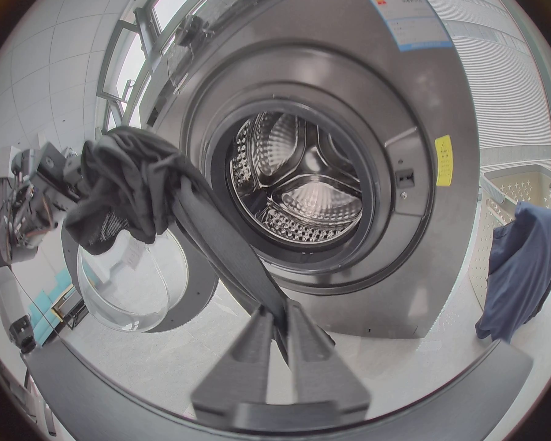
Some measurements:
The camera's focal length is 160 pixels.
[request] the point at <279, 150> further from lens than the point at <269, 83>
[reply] yes
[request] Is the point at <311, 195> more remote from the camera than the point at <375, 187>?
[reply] yes
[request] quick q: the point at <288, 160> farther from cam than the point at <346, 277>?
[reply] yes
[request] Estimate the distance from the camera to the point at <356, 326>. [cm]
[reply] 34.5 cm or so.
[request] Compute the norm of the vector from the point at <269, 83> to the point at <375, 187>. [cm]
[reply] Around 18.6 cm.
